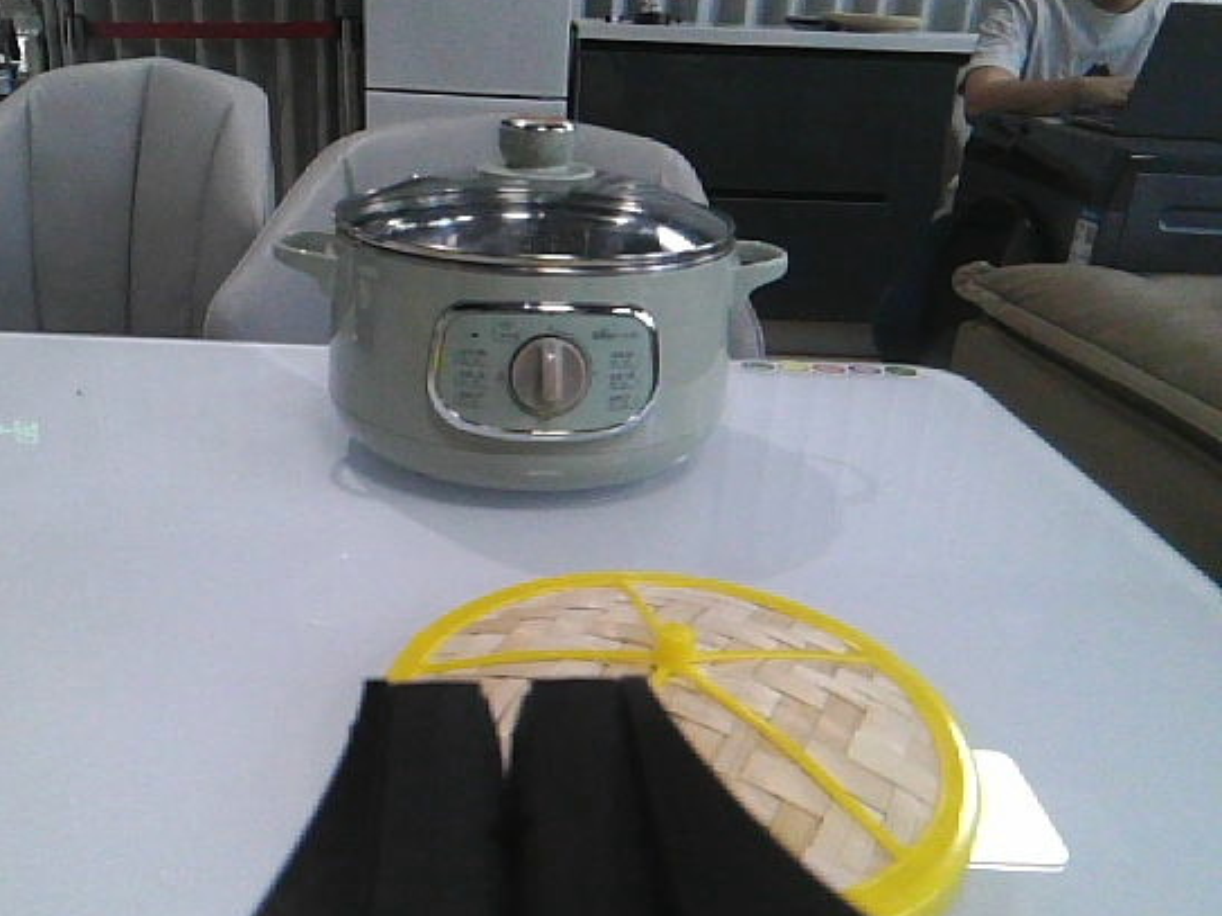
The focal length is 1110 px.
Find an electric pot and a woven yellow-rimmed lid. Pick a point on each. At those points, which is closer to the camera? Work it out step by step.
Electric pot: pixel (534, 318), depth ≈ 56.3 cm
Woven yellow-rimmed lid: pixel (824, 734), depth ≈ 38.7 cm
Comparison: 38.7 < 56.3
Closer to the camera: woven yellow-rimmed lid
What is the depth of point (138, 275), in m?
1.497
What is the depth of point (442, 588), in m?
0.536
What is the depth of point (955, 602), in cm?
54.5
